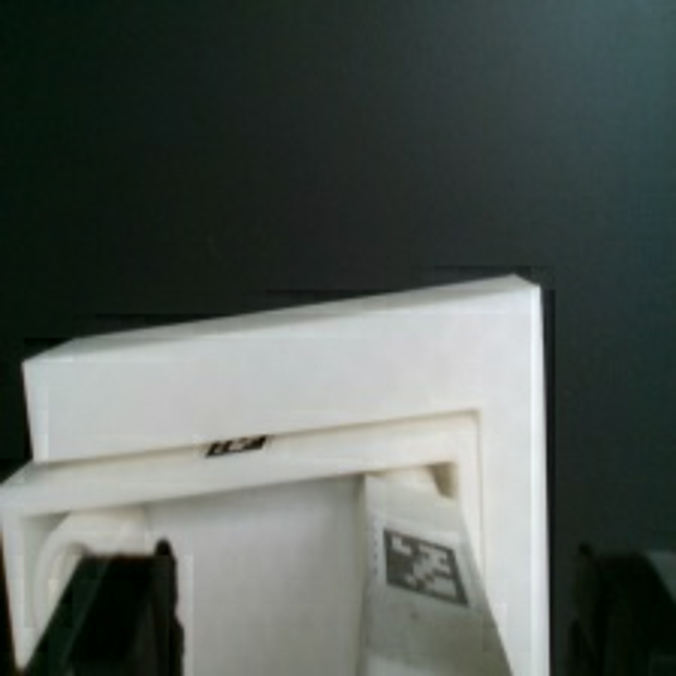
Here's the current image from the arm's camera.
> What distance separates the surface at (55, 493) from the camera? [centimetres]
15.7 centimetres
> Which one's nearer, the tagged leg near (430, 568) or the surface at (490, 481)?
the tagged leg near (430, 568)
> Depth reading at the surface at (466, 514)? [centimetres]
15.3 centimetres
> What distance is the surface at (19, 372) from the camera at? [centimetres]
18.8 centimetres
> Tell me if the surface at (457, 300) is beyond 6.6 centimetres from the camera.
yes
